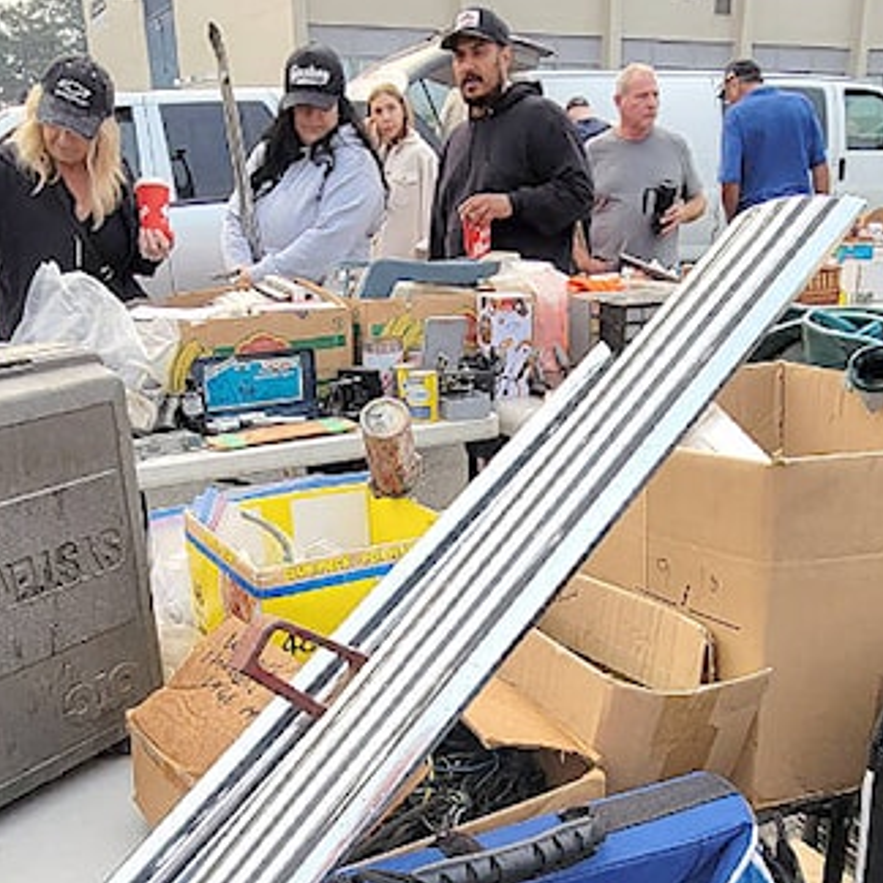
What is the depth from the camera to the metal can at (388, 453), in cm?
173.4
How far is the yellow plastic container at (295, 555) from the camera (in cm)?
152.7
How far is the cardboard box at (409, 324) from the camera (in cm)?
237.9
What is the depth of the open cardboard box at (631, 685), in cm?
119.3
